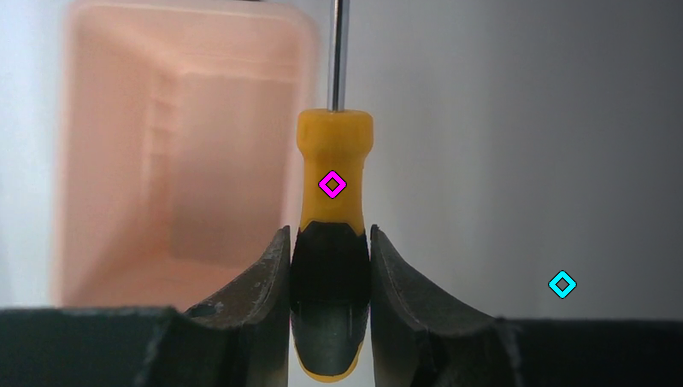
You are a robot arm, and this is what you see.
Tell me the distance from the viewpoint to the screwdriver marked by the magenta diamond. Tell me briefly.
About 5.0 inches.
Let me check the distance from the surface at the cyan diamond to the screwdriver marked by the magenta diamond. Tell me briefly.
Straight line: 15.8 inches.
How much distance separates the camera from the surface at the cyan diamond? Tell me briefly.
Looks like 16.5 inches.
